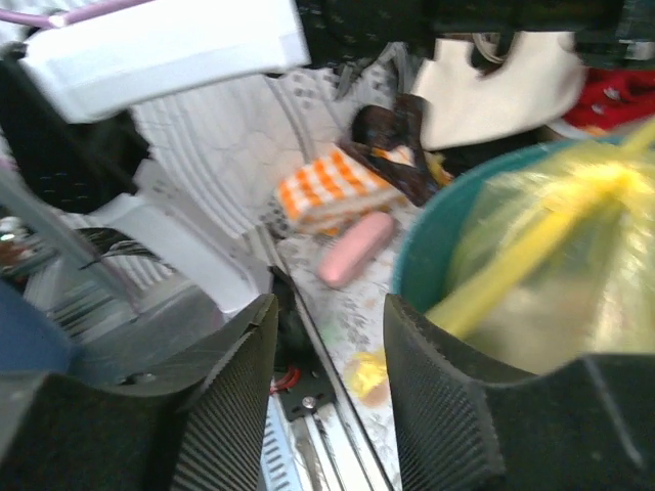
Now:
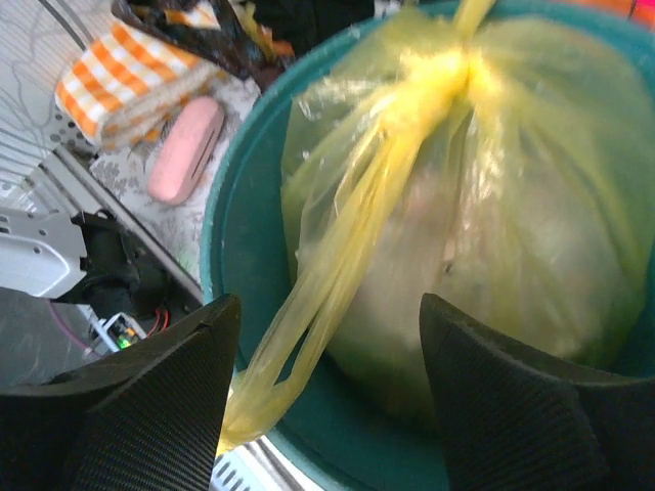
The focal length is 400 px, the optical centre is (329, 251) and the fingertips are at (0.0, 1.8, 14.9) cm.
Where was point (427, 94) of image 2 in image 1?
[588, 187]
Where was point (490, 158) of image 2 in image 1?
[637, 239]
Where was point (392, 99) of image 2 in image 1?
[559, 188]
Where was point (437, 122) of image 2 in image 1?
[592, 207]
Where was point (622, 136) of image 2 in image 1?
out of view
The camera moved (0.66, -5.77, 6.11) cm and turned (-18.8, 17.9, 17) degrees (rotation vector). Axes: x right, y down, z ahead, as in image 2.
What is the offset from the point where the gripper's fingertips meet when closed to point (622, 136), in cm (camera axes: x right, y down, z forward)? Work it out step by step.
In image 1: out of view, so can't triangulate
Depth ≈ 17.9 cm
Right of the camera ≈ 13.4 cm
Down from the camera ≈ -5.2 cm
From the fingertips = (right, down, depth) - fingertips = (13.4, -5.2, 17.9) - (0.0, 1.8, 14.9) = (13.4, -7.0, 3.0) cm
Between the fingers? no
